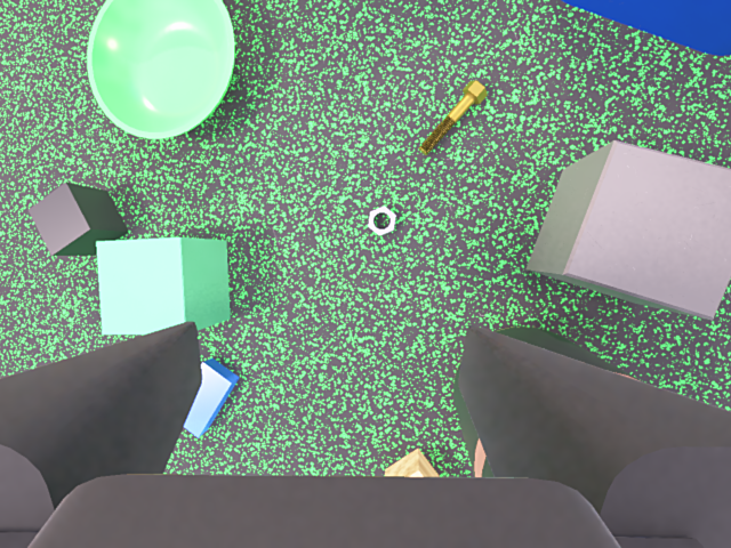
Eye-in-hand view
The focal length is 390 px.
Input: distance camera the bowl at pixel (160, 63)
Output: 21.0 cm
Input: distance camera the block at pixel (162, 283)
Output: 17.3 cm
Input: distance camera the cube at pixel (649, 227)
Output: 14.3 cm
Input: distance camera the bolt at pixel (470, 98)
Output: 18.9 cm
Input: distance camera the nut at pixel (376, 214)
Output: 19.7 cm
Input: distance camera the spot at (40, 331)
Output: 23.3 cm
